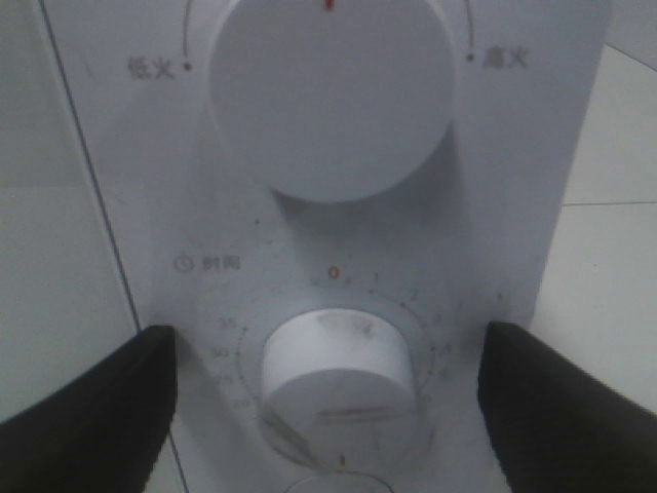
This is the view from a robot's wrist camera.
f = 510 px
**Depth estimate for pixel [370, 133], please. No need to be exact.**
Close to 8 centimeters.

**I want to know how far pixel [514, 453] is from the camera. No need to be exact.**
10 centimeters from the camera.

**How far does the timer knob @ [337, 372] lie from the point of view of this shot? No need to be exact.**
The camera is 11 centimeters from the timer knob @ [337, 372].

